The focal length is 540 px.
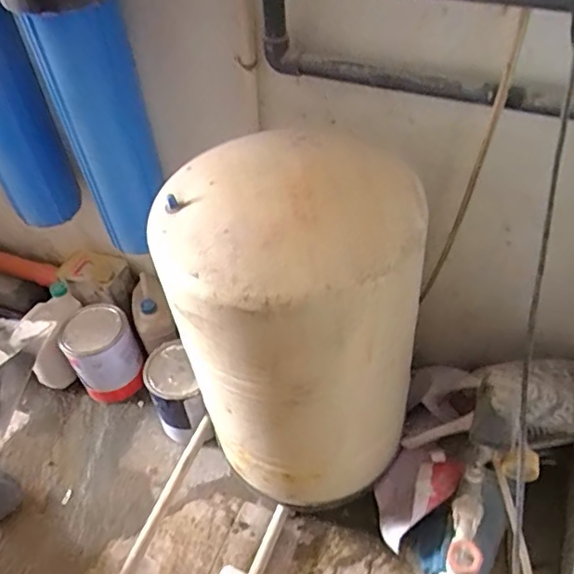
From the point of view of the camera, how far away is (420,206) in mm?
725

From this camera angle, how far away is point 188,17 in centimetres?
87.2

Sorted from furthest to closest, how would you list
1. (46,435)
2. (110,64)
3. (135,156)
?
(46,435)
(135,156)
(110,64)

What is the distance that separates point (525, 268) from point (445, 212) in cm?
19.2

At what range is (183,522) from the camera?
1249 mm

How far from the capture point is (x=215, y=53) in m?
0.896

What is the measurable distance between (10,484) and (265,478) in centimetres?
67.4

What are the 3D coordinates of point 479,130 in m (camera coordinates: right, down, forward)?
(0.298, -0.242, 0.839)

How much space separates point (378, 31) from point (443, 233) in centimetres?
46.1

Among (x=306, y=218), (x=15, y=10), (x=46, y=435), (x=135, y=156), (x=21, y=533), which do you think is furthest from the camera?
(x=46, y=435)

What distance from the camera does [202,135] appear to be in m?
1.001

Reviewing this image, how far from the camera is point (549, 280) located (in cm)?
115.3

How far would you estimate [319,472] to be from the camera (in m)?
0.958

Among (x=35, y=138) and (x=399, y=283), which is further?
(x=35, y=138)

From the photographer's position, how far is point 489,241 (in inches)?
40.53

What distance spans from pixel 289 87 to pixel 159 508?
2.900 feet

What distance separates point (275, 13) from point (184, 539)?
1.081 m

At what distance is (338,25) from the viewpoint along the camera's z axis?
2.433 feet

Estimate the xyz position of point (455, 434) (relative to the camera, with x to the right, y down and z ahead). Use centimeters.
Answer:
(32.4, 28.3, 104.2)

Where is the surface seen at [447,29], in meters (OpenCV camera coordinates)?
(0.211, -0.339, 0.714)

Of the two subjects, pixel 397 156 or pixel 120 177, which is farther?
pixel 120 177

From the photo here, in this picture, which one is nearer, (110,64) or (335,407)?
(335,407)

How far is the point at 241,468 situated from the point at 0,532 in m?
0.682
